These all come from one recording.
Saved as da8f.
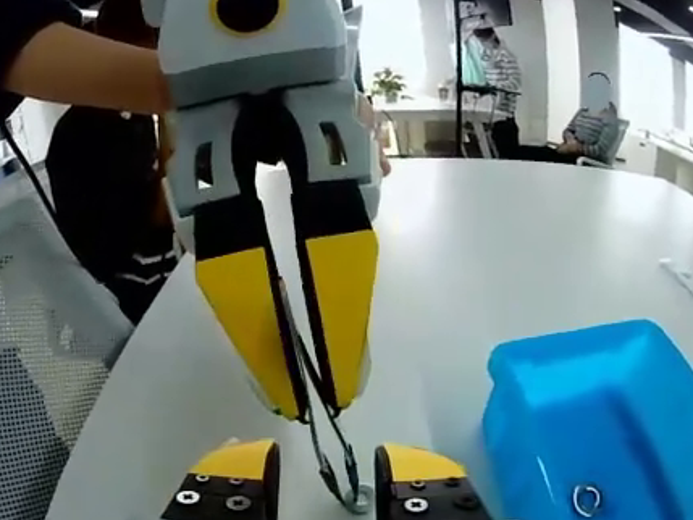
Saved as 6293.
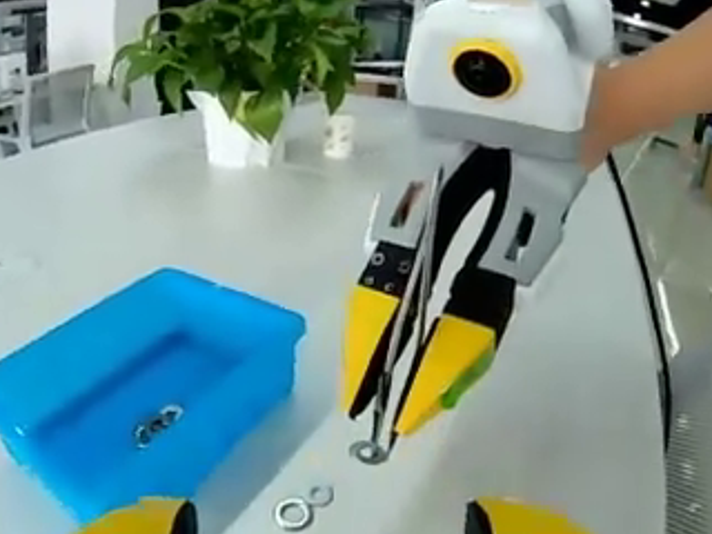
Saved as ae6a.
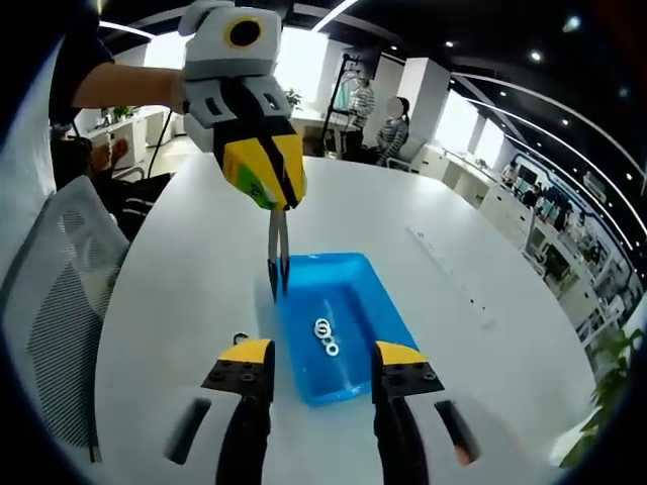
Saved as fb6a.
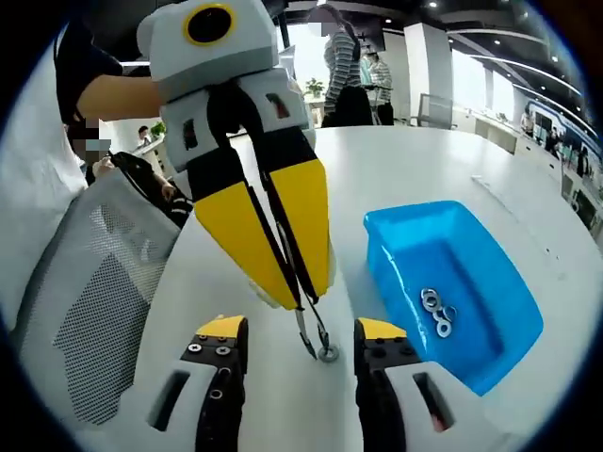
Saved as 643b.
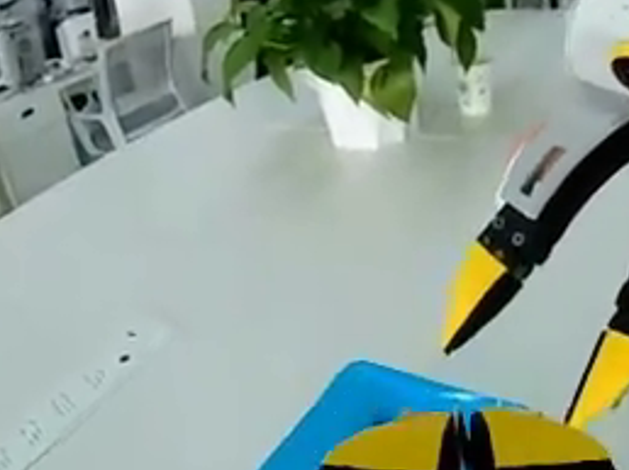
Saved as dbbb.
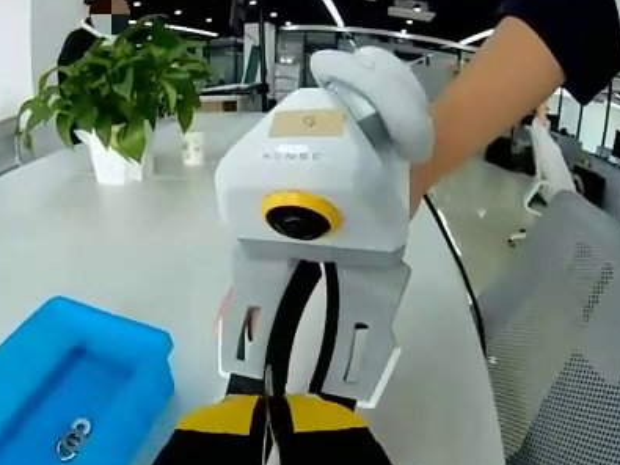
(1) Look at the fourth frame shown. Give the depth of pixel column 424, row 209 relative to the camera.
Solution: 17.0cm.
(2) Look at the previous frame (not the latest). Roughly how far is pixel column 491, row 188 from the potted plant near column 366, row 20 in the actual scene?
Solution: 24.5cm.
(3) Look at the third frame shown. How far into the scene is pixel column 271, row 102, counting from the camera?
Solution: 13.0cm.
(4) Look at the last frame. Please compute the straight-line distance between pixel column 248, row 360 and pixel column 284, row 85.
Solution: 597.3cm.
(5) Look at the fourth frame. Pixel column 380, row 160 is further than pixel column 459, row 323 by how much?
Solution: 26.1cm.
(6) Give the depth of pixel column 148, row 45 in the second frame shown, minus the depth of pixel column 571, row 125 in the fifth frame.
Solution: 43.2cm.
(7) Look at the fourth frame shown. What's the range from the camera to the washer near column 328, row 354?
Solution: 12.9cm.
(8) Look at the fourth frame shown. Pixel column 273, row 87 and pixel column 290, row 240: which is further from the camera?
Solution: Pixel column 273, row 87.
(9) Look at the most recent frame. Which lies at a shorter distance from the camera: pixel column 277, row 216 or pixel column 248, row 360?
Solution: Pixel column 277, row 216.
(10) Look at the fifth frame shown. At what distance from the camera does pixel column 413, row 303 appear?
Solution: 41.8cm.
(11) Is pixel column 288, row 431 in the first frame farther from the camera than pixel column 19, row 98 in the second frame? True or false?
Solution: False.
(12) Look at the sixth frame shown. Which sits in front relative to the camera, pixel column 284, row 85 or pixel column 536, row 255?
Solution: Pixel column 536, row 255.
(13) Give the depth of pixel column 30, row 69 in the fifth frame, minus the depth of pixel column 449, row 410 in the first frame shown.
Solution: 267.4cm.
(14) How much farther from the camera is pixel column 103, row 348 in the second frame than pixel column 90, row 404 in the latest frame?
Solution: 9.1cm.
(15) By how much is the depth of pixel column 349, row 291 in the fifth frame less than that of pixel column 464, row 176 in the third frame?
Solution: 209.1cm.
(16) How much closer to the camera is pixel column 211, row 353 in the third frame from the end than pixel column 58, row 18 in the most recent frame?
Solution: 188.3cm.
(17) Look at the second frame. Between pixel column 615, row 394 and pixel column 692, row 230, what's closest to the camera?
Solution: Pixel column 615, row 394.
